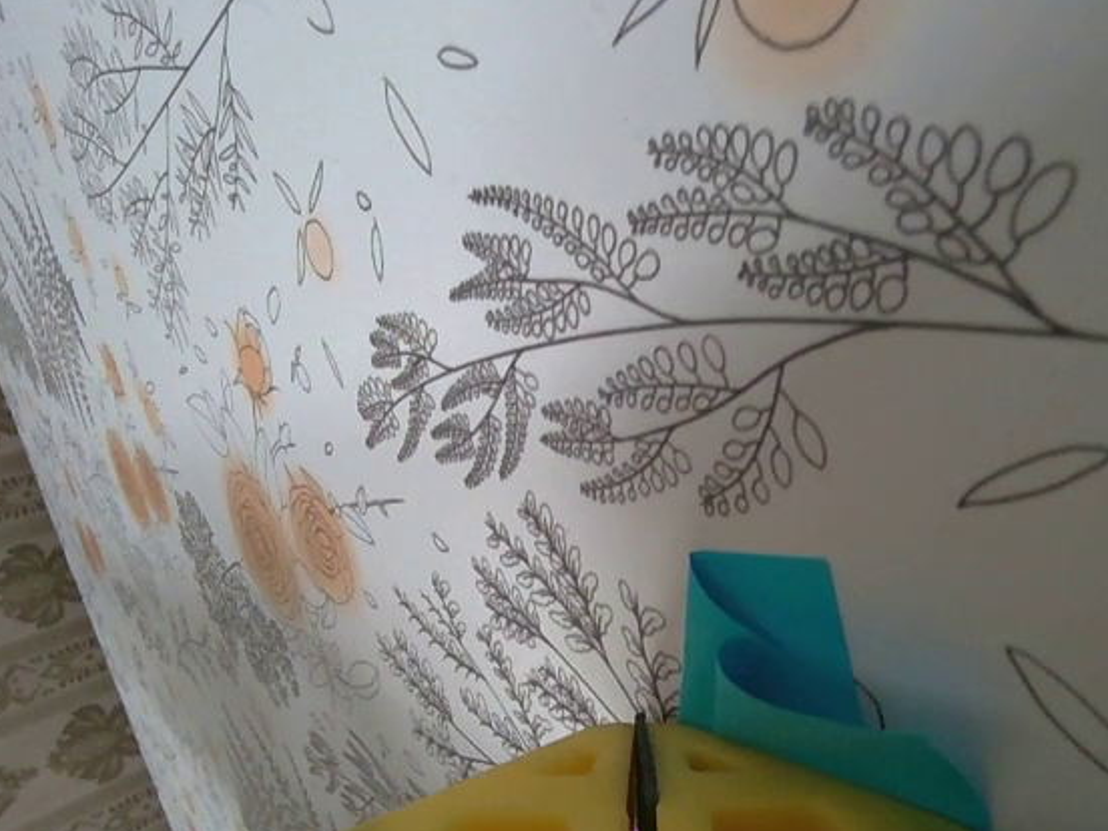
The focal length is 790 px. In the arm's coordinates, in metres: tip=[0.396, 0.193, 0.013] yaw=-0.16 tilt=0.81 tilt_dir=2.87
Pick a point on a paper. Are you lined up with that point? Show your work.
Paper: pixel (779, 649)
Where the gripper would land if lowered straight down: (655, 747)
Offset right in the image ~ 0.018 m
Offset up in the image ~ 0.023 m
Image right, in the arm's axes = (cos(yaw), sin(yaw)) = (cos(-0.16), sin(-0.16)) = (0.987, -0.159)
Image up, in the arm's axes = (-sin(yaw), cos(yaw)) = (0.159, 0.987)
Move = offset right * image right + offset up * image up = 0.018 * (0.987, -0.159) + 0.023 * (0.159, 0.987) = (0.021, 0.020) m
Goal = tip + move = (0.396, 0.193) + (0.021, 0.020) = (0.417, 0.213) m
Distance to move = sqrt(0.021**2 + 0.020**2) = 0.029 m
Lined up (within 0.02 m)? 0.029 >= 0.02, so no
